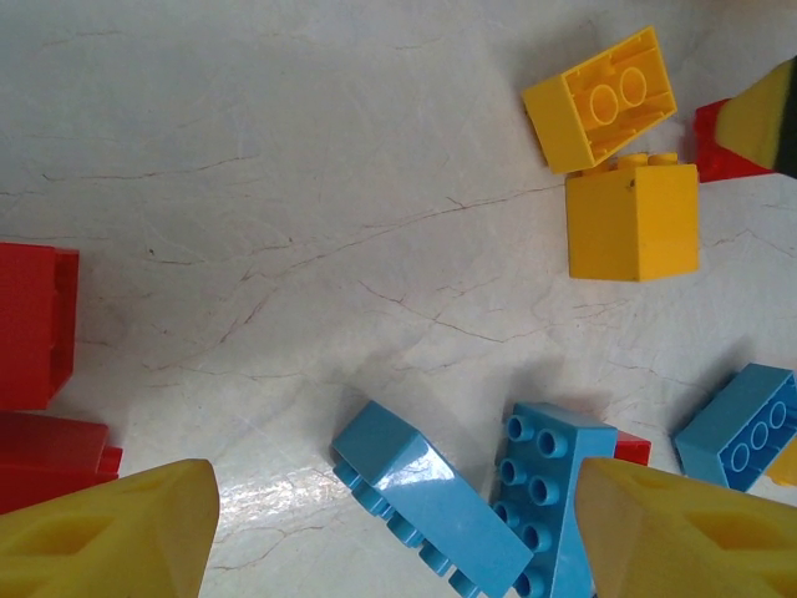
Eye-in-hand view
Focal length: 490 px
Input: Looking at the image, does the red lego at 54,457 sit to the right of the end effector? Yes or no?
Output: no
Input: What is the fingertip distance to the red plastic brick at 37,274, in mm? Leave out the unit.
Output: 78
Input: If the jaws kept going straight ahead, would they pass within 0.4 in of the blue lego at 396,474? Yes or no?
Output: no
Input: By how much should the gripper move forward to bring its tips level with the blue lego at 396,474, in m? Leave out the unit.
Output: 0.028
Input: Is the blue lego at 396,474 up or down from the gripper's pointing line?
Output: down
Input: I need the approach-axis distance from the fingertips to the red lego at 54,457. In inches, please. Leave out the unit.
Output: 0.4
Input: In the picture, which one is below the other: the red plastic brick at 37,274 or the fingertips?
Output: the fingertips
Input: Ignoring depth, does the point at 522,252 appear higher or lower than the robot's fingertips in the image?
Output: higher
